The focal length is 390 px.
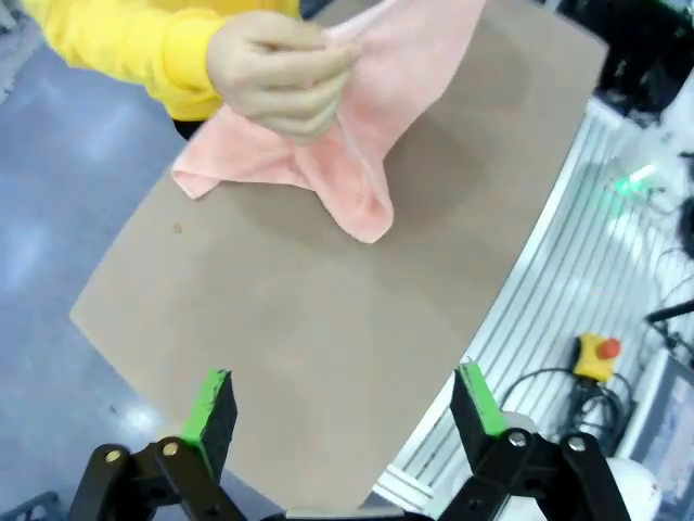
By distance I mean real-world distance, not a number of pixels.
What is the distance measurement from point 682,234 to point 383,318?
814 millimetres

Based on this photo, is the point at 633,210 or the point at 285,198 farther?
the point at 633,210

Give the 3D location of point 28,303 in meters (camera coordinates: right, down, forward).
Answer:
(-1.603, 0.183, 1.524)

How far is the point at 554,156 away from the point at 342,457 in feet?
2.062

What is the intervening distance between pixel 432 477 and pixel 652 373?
49.5 cm

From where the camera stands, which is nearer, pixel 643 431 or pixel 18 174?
pixel 643 431

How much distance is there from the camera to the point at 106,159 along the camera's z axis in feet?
5.531

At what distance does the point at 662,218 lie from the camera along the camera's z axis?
73.4 cm

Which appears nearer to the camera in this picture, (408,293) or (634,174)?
(408,293)

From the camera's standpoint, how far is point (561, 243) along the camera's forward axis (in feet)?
2.432

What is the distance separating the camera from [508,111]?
0.665 metres

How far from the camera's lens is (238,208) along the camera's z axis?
0.633 metres

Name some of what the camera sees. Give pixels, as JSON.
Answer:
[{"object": "towel", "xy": [358, 163]}]

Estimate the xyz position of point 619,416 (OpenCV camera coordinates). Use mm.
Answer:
(564, 307, 633)

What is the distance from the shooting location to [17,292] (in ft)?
5.051

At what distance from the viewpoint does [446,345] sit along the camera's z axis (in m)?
0.566

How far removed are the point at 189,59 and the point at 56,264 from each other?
1822mm

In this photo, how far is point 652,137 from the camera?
64.5 cm
